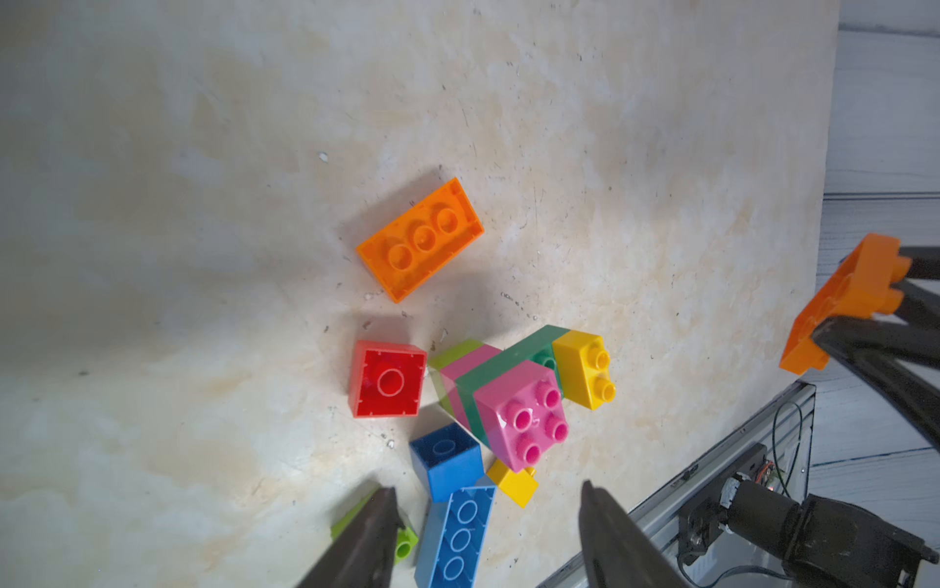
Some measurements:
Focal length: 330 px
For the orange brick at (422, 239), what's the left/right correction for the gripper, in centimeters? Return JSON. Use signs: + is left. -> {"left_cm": 3.1}
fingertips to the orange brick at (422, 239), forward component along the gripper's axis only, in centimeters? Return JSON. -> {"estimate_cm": 10.7}
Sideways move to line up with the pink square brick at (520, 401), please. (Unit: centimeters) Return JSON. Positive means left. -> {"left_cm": -1.6}
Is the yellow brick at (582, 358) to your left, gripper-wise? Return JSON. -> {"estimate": false}
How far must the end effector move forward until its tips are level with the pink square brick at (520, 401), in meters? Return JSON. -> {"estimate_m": 0.042}
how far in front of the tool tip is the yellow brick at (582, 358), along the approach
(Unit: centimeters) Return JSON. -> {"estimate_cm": 6.5}
